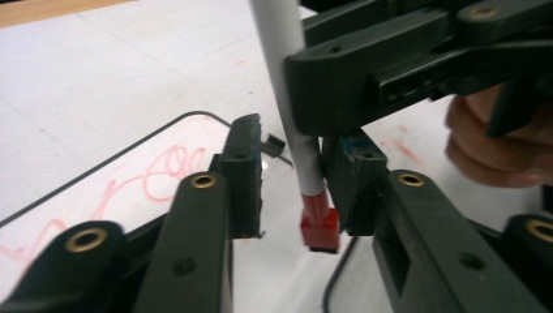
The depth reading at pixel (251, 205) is 8 cm.
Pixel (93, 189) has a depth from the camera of 17 cm.
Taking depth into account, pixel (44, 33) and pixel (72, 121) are 14 cm apart.
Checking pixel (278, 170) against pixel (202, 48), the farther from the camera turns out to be pixel (202, 48).
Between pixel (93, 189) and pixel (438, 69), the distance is 19 cm.
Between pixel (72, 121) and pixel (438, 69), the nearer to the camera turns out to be pixel (438, 69).
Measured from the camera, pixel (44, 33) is 28 cm away.
